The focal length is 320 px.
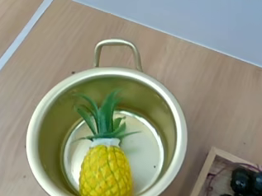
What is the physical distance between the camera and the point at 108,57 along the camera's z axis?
471mm

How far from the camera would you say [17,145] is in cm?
41.2

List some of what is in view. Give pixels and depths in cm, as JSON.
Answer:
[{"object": "pineapple", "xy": [105, 171], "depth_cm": 32.3}, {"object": "pot", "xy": [174, 128], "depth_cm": 33.7}]

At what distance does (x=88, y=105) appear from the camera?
39.0cm

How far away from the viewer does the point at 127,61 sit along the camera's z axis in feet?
1.527

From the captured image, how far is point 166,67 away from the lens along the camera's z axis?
45.4 cm

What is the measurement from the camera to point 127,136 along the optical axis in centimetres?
39.9

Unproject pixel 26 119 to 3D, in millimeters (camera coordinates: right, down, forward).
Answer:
(-138, 29, 430)

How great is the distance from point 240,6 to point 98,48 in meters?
0.172

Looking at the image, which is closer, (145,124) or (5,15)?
(145,124)

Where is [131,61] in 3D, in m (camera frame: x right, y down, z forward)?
(0.000, -0.051, 0.465)

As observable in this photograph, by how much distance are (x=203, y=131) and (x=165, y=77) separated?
9.4cm

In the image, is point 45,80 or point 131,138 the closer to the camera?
point 131,138

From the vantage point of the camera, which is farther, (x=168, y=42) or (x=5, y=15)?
(x=5, y=15)

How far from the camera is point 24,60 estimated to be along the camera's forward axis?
0.480 m

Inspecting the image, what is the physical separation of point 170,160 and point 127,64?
0.189 m

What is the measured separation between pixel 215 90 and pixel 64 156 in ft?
0.705

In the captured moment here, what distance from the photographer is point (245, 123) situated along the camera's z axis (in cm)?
40.2
